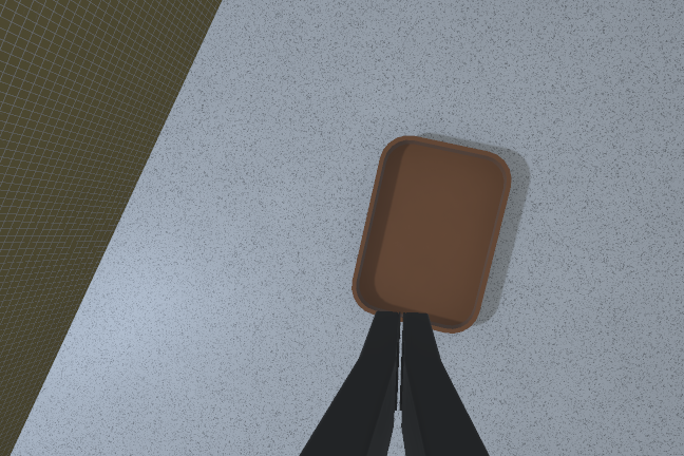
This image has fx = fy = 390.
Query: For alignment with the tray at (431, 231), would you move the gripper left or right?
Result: Right
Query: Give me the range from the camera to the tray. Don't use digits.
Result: Thirty-nine centimetres
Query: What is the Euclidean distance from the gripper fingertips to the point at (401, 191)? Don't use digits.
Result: Twenty-eight centimetres
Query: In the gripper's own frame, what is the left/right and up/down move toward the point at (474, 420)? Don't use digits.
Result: Seven centimetres to the right; twenty-one centimetres down
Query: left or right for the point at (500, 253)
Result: Right
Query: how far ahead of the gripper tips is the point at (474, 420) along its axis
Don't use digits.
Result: Twenty-two centimetres
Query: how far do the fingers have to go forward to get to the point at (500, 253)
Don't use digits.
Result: Twenty-six centimetres
